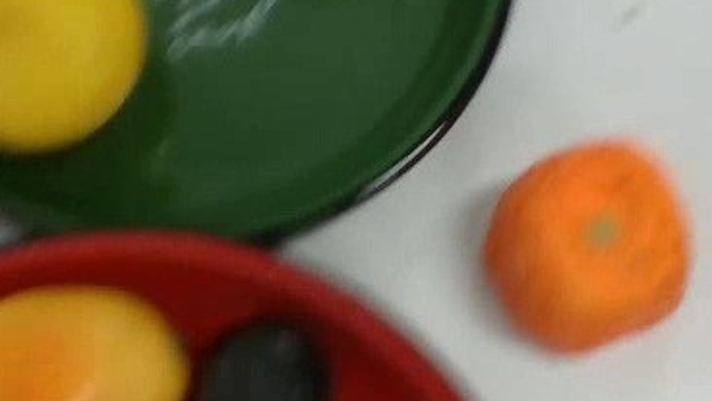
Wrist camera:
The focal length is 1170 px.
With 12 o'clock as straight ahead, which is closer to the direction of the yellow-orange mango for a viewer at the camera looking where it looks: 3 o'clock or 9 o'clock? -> 9 o'clock
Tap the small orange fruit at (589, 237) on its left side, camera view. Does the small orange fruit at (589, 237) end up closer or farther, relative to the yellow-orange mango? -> Farther
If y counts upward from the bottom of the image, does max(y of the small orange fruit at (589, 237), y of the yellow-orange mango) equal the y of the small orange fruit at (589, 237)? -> Yes
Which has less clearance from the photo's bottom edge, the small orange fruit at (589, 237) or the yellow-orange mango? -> The yellow-orange mango
